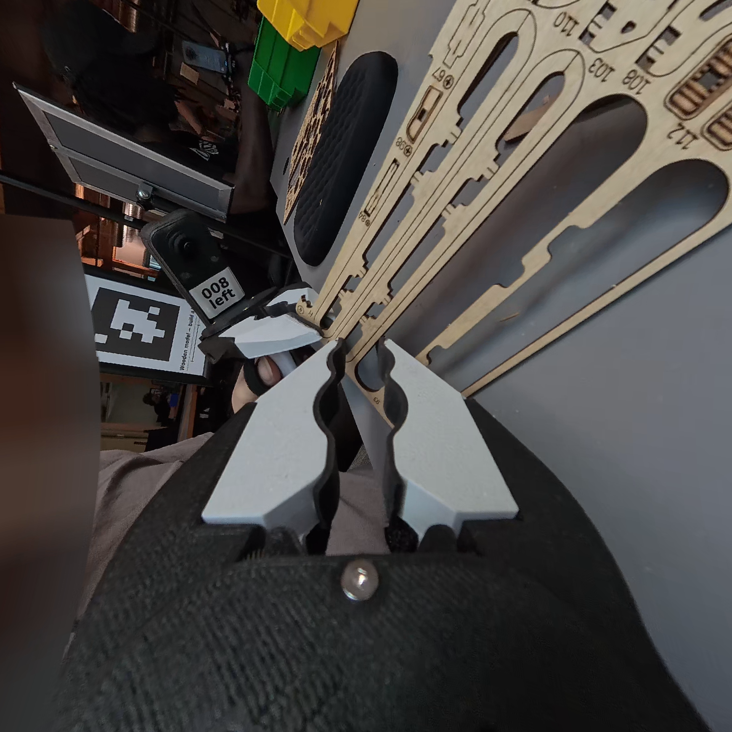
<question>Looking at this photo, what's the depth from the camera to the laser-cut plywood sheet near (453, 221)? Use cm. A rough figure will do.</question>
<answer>10 centimetres</answer>
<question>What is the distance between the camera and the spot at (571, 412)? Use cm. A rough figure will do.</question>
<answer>9 centimetres</answer>
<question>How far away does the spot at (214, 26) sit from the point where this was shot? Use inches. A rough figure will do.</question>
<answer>189 inches</answer>
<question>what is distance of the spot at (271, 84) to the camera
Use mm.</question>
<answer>711 millimetres</answer>
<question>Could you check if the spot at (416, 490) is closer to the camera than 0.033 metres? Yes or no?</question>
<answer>no</answer>
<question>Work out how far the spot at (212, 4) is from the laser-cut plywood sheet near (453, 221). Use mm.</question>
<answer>7515 millimetres</answer>
